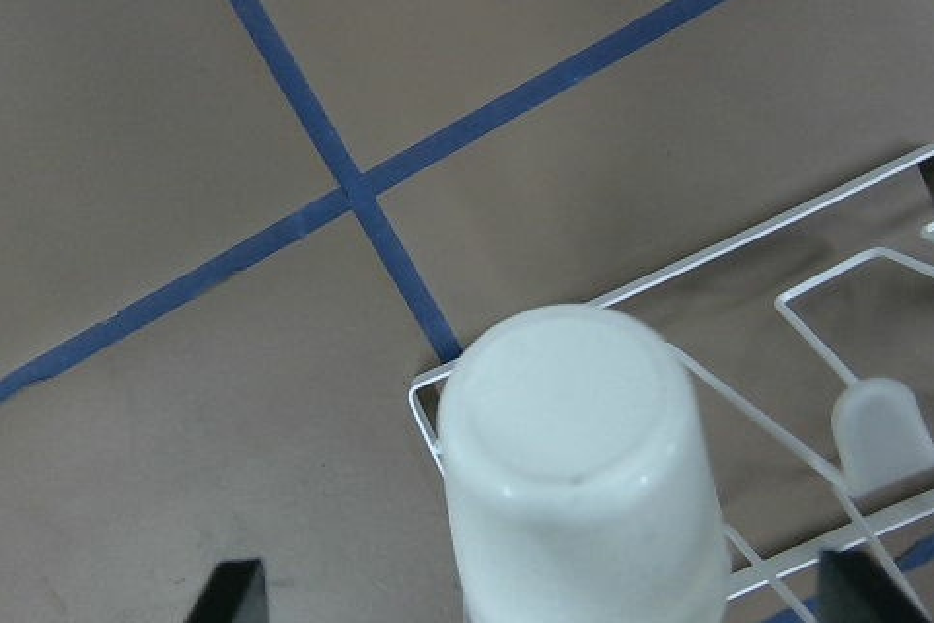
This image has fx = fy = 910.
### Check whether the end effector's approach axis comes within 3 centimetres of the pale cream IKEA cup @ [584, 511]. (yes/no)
yes

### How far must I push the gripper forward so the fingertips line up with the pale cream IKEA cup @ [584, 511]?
3.6 centimetres from the fingertips.

